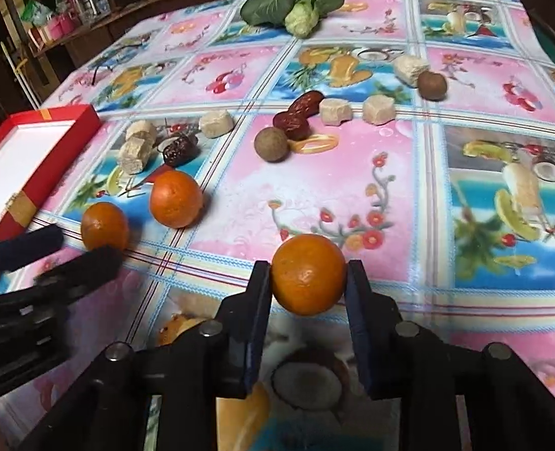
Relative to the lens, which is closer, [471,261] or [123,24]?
[471,261]

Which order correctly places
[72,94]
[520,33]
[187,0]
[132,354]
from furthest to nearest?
[187,0], [72,94], [520,33], [132,354]

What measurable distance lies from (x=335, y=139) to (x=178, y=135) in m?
0.13

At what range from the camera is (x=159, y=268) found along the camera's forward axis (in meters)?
0.17

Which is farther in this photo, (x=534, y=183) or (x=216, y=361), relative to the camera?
(x=534, y=183)

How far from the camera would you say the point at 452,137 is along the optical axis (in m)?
0.18

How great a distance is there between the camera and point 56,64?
1504 mm

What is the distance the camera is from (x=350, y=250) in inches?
6.06

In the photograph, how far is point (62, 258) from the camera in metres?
0.19

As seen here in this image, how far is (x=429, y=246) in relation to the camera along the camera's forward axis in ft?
0.47

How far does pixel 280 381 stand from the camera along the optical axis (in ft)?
0.41

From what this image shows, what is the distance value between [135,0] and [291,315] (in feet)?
5.72

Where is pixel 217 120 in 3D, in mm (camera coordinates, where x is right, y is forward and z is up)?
(-46, 222, 77)

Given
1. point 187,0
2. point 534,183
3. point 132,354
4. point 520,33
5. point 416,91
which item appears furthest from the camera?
point 187,0

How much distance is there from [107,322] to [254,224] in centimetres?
10.5

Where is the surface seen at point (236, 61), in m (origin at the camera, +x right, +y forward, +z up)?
(-0.049, 0.315, 0.182)

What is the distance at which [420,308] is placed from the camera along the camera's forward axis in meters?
0.13

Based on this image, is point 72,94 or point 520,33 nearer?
point 520,33

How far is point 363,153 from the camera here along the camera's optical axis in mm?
191

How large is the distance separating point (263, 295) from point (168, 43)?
489 millimetres

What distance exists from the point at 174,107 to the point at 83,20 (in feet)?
5.66

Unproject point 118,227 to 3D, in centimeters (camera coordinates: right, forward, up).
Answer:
(-9.5, 16.9, -0.3)

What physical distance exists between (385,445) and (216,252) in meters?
0.13
